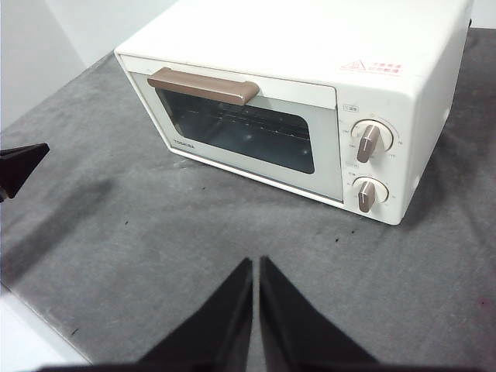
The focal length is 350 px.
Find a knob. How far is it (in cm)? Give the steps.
Position in the image: (373, 191)
Edges: (358, 196), (386, 189)
Apparent size = sqrt((386 - 358)**2 + (196 - 189)**2) = 29 px
True size ~ 2.9 cm
Distance from the camera = focal length * true size / apparent size = 350 * 2.9 / 29 = 35.0 cm
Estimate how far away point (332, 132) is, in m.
0.34
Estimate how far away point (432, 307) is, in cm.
34.9
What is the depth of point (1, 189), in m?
0.43
